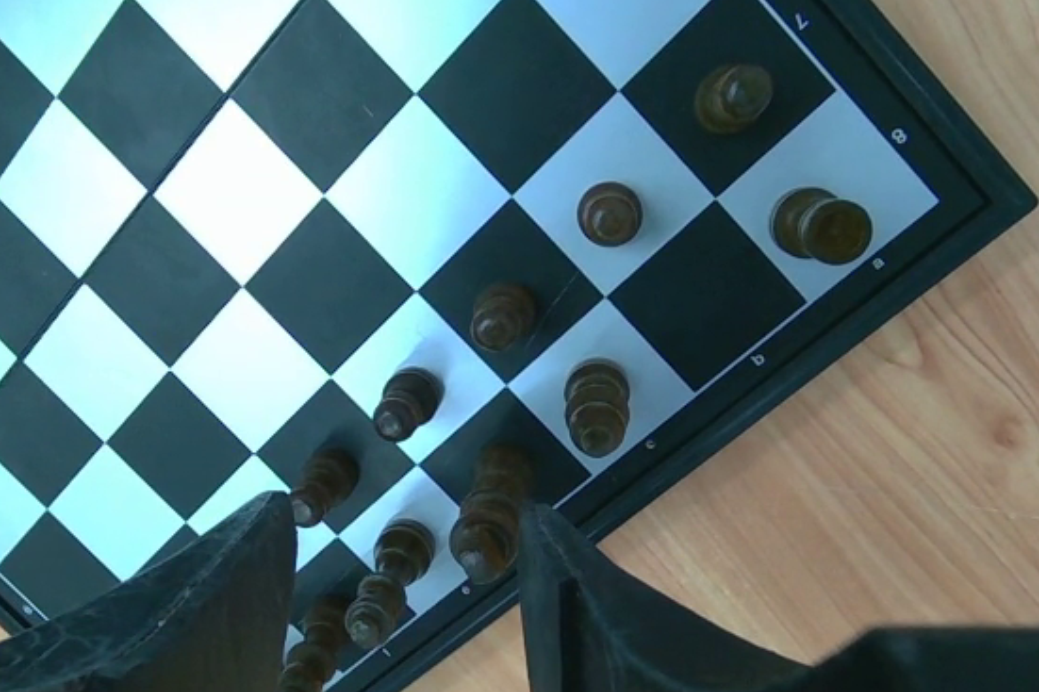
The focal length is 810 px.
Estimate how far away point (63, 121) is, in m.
0.22
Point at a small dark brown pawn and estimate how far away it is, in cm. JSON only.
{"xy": [611, 206], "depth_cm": 17.8}
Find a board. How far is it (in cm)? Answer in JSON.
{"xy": [174, 187], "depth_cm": 22.3}
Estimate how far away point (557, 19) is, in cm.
19.3
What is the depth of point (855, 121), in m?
0.19
